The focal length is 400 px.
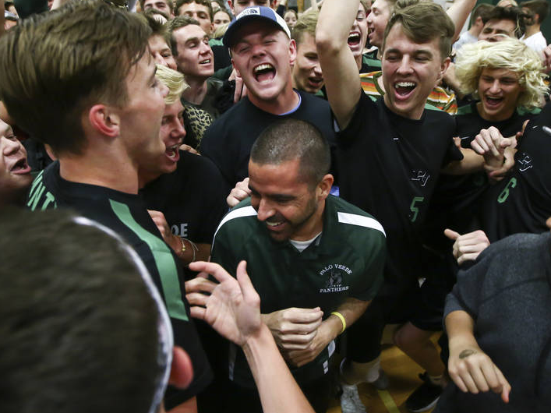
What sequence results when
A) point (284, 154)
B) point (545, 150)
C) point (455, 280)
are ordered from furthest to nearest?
point (455, 280)
point (545, 150)
point (284, 154)

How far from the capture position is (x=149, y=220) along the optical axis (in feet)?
4.38

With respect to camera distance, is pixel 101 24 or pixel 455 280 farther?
pixel 455 280

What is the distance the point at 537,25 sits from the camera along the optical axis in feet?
18.9

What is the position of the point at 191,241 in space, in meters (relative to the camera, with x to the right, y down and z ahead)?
(-0.46, 0.19, 2.17)

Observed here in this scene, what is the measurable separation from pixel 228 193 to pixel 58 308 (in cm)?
178

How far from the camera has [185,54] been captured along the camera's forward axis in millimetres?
3500

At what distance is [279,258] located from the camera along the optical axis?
187cm

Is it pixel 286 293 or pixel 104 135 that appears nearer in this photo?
pixel 104 135

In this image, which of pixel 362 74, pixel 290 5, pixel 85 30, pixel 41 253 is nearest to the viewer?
pixel 41 253

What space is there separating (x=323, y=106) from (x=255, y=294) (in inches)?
68.7

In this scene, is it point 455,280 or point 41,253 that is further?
point 455,280

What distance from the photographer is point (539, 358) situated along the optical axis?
4.30 ft

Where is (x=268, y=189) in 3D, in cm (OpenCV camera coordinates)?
(-3, -7, 172)

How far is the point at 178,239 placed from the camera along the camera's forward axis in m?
2.01

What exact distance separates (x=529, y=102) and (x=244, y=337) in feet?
8.55

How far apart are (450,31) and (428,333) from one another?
1.89m

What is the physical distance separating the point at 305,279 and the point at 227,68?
131 inches

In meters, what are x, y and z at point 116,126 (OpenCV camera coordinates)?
(-0.52, -0.26, 1.30)

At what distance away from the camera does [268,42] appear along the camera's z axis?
251cm

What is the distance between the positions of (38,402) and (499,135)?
2416 millimetres

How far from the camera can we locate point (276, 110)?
2510 mm

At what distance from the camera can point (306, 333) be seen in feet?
5.49
